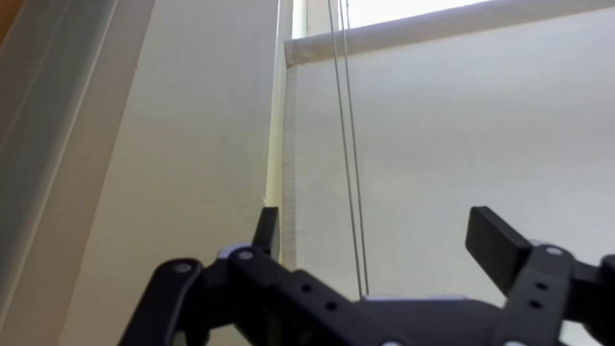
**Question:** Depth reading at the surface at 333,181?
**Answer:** 23.4 cm.

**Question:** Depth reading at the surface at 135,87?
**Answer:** 32.6 cm.

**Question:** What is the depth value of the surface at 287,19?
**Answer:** 34.2 cm.

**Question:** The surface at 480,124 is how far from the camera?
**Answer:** 22.8 cm.

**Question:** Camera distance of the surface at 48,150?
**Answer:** 34.2 cm.

